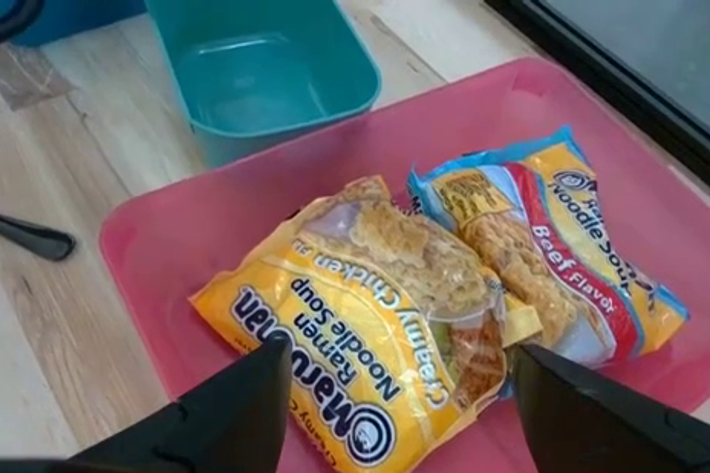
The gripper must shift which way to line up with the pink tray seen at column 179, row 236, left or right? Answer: Hmm, left.
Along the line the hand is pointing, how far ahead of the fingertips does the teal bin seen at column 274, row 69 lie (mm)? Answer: The teal bin seen at column 274, row 69 is 276 mm ahead.
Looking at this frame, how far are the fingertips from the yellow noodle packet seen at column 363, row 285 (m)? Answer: Estimated at 0.114 m.
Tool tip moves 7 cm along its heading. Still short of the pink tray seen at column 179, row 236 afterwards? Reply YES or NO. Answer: YES
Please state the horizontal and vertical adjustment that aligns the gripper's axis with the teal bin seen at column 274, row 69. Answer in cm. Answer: The alignment correction needed for the teal bin seen at column 274, row 69 in the gripper's frame is 6.9 cm to the left and 7.0 cm up.
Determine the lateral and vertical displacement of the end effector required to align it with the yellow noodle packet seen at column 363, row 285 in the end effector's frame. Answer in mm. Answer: To line the gripper up with the yellow noodle packet seen at column 363, row 285 in its own frame, it should move 9 mm to the left and 25 mm down.
